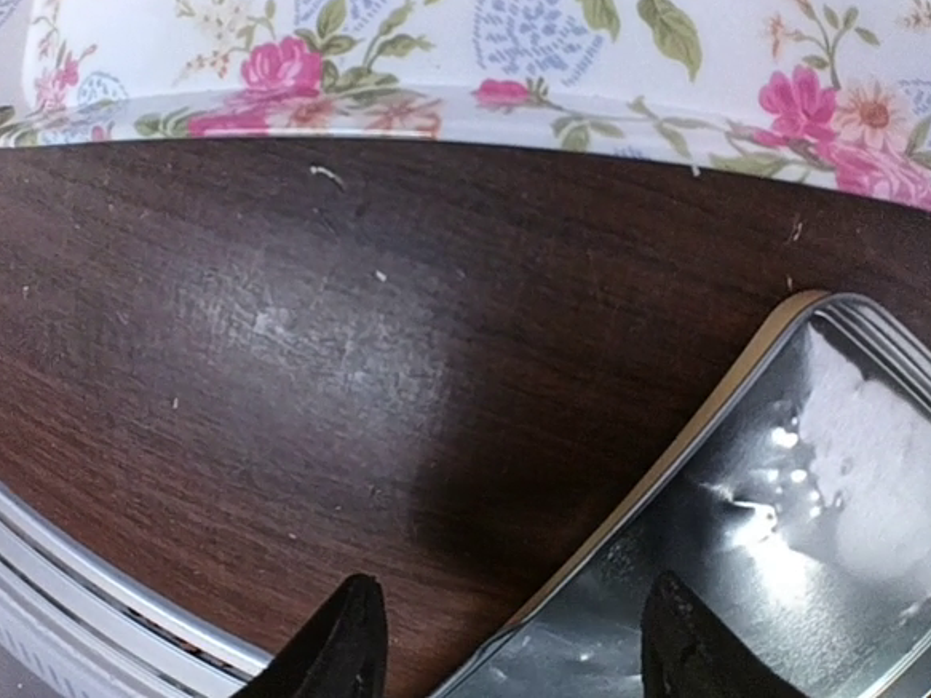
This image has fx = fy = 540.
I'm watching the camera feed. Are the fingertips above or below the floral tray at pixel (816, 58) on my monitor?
Below
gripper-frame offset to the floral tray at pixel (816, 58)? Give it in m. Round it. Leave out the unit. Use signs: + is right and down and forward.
0.06, -0.10, 0.03
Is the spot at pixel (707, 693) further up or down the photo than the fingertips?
Down
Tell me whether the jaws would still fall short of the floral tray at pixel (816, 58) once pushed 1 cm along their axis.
Yes
